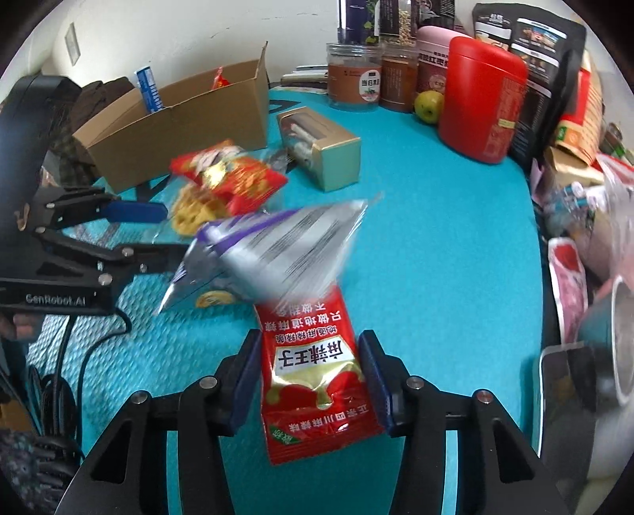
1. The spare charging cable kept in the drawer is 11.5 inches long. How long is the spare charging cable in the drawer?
11.5 inches
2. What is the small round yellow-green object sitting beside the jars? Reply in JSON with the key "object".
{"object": "fruit"}
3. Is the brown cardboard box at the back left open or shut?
Open, flaps up
4. Is the flat red foil sachet at column 315, row 376 nearer to the camera than the teal counter at column 436, row 246, or the other way round? Answer in a sentence.
I'd say the flat red foil sachet.
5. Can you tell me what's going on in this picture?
Black robot grippers work over a teal-covered surface scattered with snack packets, with a cardboard box, jars and other packaged goods around the edges.
